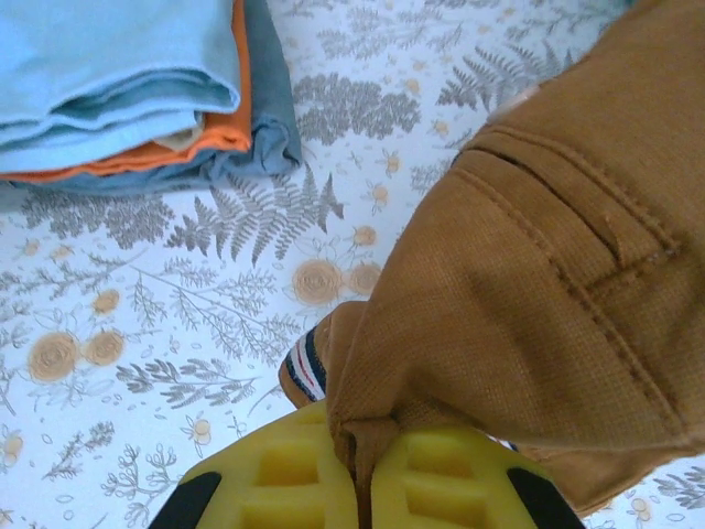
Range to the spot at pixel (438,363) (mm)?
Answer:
72 mm
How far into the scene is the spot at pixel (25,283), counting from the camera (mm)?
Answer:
360 mm
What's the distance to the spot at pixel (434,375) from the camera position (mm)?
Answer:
73 mm
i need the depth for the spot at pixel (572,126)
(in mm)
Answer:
78 mm
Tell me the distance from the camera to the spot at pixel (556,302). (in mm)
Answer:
70 mm
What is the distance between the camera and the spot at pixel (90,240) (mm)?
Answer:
374 mm
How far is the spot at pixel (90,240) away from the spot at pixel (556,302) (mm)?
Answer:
405 mm
